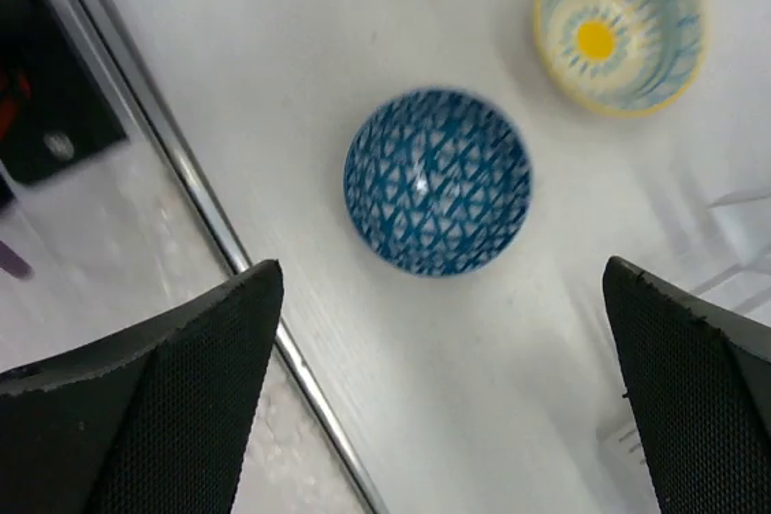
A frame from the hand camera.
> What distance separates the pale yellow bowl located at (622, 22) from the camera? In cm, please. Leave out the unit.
40.0
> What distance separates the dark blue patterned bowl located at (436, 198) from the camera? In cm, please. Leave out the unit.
36.9
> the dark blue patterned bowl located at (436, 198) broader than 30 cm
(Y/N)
N
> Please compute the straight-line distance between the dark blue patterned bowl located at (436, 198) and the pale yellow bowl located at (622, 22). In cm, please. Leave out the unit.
19.3
